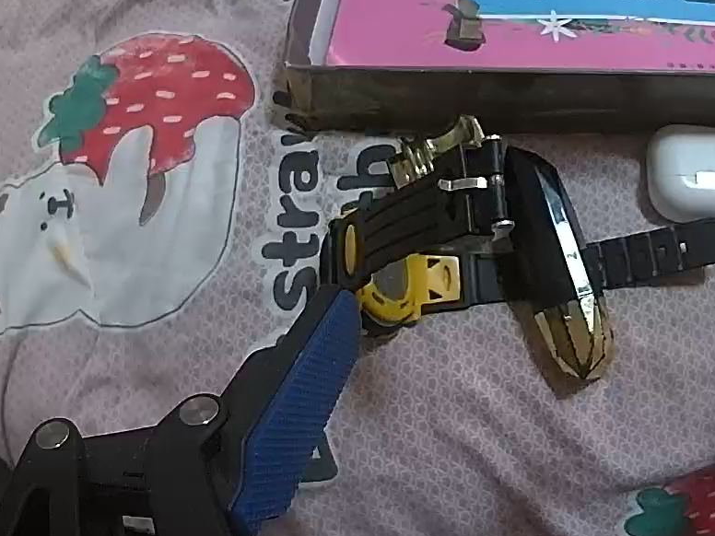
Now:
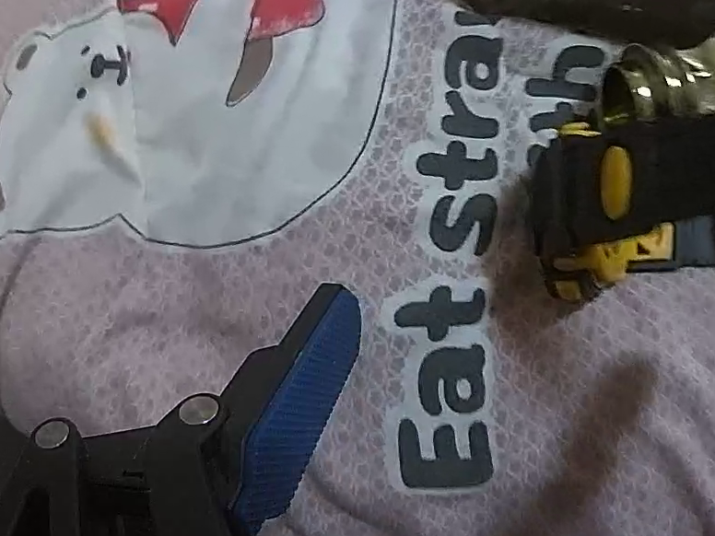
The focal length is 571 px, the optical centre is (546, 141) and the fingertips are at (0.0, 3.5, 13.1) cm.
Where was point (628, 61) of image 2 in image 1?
[401, 153]
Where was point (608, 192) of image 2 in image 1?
[347, 258]
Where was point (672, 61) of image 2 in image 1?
[420, 151]
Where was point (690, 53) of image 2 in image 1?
[437, 141]
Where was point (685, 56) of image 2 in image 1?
[432, 144]
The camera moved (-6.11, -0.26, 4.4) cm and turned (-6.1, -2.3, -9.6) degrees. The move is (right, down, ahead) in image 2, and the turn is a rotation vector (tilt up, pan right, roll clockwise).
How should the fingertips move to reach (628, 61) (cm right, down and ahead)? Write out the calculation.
Match in image 1: (401, 153)
Lens distortion: small
Without the rotation = (401, 153) rotated by (6.1, 2.3, 9.6) degrees = (429, 70)
Disparity in x = 429 − 628 = -199 px
Pixels from centre = 429 − 546 = -117 px
Depth = (focal length × move right − pixels from centre × move ahead) / disparity = (571 × (-6.11) − (-117) × 4.4) / (-199) = (-3488.81 − (-514.8)) / (-199) = -2974.01 / (-199) = 14.9 cm
Right of the camera = (x − centre x) × depth / focal length = (628 − 546) × 14.9 / 571 = 2.1 cm
Down from the camera = (y − centre y) × depth / focal length = (61 − 141) × 14.9 / 571 = -2.1 cm
Offset = (right, down, depth) − fingertips = (2.1, -2.1, 14.9) − (0.0, 3.5, 13.1) = (2.1, -5.6, 1.8) cm
Would the fingertips close on that exact spot? no
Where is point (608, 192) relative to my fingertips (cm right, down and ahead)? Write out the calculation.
Match in image 1: (347, 258)
Lens distortion: small
Without the rotation = (347, 258) rotated by (6.1, 2.3, 9.6) degrees = (363, 163)
Disparity in x = 363 − 608 = -245 px
Pixels from centre = 363 − 546 = -183 px
Depth = (focal length × move right − pixels from centre × move ahead) / disparity = (571 × (-6.11) − (-183) × 4.4) / (-245) = (-3488.81 − (-805.2)) / (-245) = -2683.61 / (-245) = 11.0 cm
Right of the camera = (x − centre x) × depth / focal length = (608 − 546) × 11.0 / 571 = 1.2 cm
Down from the camera = (y − centre y) × depth / focal length = (192 − 141) × 11.0 / 571 = 1.0 cm
Offset = (right, down, depth) − fingertips = (1.2, 1.0, 11.0) − (0.0, 3.5, 13.1) = (1.2, -2.5, -2.1) cm
Would the fingertips close on that exact spot? no
